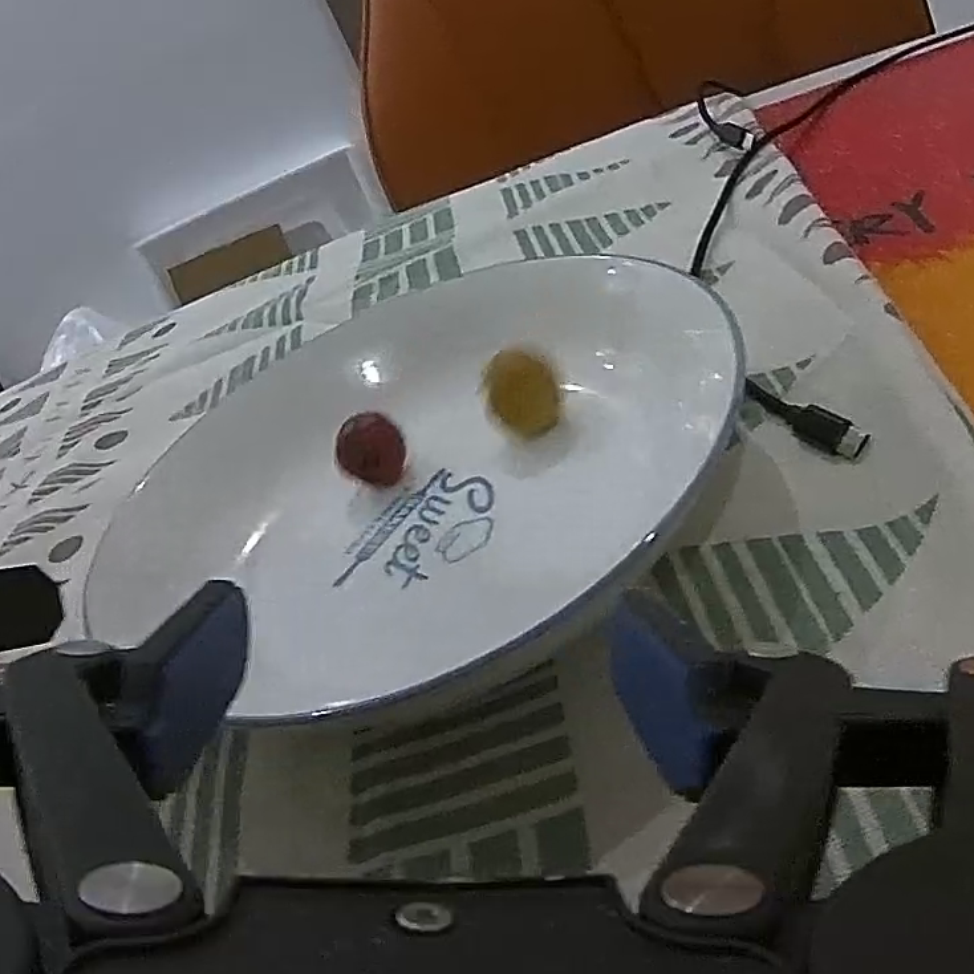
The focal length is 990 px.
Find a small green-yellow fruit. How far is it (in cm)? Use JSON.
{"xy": [523, 389], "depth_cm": 30.7}
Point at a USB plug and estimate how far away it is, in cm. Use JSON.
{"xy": [814, 426], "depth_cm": 25.6}
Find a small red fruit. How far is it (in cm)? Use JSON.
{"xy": [368, 445], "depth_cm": 31.9}
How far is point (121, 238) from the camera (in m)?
1.855
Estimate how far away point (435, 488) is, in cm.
31.4
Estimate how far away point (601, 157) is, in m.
0.535
